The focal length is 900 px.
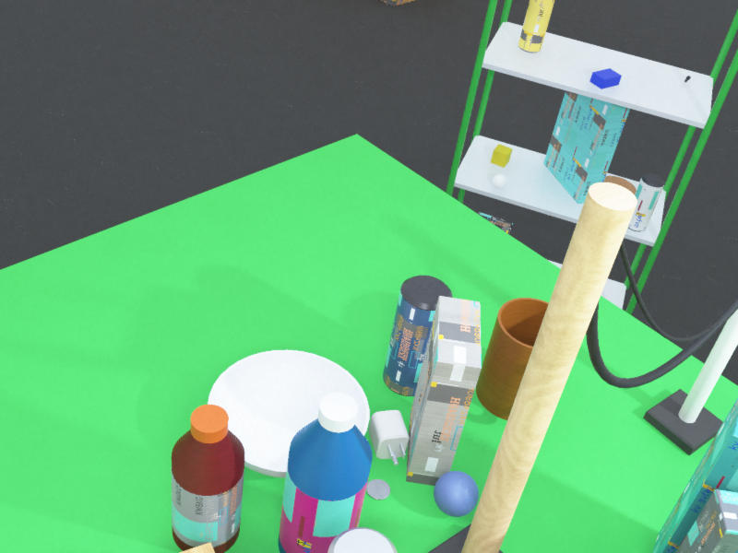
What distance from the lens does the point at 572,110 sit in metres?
2.140

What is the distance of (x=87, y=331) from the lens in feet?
3.217

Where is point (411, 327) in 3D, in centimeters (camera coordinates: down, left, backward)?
(5.2, -4.3, -90.4)

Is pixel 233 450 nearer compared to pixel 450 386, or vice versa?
pixel 233 450

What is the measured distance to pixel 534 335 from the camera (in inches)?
38.66

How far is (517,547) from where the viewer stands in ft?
2.760

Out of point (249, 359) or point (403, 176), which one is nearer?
point (249, 359)

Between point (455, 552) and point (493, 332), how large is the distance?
0.767 feet

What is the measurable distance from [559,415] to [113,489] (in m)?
0.471

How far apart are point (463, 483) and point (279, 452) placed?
18.3 cm

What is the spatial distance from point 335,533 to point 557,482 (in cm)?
26.9

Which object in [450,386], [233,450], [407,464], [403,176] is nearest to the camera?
[233,450]

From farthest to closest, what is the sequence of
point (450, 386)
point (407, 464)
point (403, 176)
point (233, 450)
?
1. point (403, 176)
2. point (407, 464)
3. point (450, 386)
4. point (233, 450)

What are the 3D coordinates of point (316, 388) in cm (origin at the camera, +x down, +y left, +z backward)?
(11.8, 5.5, -94.0)

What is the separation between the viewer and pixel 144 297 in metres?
1.035

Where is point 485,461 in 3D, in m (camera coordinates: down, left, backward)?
(0.189, -0.119, -0.916)

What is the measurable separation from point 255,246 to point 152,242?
12.6 cm

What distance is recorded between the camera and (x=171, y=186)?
2556 mm

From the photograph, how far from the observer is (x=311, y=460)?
708 millimetres

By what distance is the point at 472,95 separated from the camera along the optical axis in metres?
2.010

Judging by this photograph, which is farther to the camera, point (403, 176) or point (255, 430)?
point (403, 176)

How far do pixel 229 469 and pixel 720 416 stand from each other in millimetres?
583

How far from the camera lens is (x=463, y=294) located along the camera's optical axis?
3.662ft
